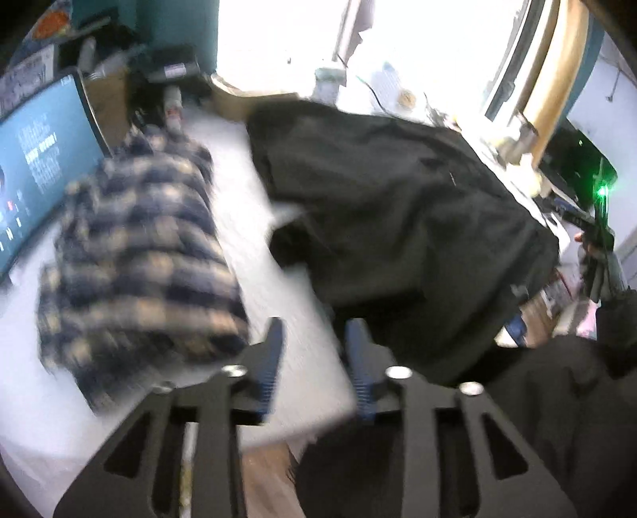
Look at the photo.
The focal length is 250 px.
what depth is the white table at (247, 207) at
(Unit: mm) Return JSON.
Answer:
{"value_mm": 256}
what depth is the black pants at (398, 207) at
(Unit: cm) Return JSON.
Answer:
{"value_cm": 26}
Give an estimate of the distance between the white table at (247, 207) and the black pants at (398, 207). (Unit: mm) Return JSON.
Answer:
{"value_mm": 166}
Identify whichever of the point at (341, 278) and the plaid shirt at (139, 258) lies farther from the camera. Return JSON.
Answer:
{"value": "point at (341, 278)"}
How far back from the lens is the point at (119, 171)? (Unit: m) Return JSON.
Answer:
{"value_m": 0.18}
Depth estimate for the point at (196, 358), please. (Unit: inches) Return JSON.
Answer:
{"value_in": 6}
